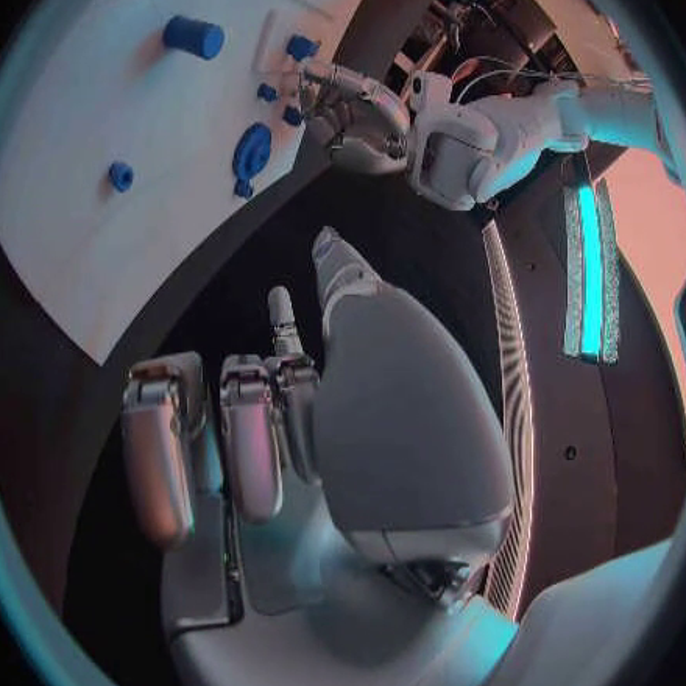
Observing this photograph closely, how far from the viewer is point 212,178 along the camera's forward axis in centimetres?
17.4

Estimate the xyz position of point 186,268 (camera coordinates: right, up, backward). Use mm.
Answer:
(-214, 80, -234)

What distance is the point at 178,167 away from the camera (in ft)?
0.396

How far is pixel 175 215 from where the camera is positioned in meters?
0.151

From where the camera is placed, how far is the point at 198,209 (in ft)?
0.595

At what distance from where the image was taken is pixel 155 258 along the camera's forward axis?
0.151 metres

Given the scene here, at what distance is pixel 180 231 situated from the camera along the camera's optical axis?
6.73 inches

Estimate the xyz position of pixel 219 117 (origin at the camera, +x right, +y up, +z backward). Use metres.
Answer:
(-0.111, 0.162, -0.127)

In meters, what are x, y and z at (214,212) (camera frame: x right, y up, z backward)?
(-0.160, 0.129, -0.213)

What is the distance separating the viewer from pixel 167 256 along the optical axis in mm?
170

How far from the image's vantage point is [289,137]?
0.266 meters

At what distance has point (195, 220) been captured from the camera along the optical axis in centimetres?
18.7
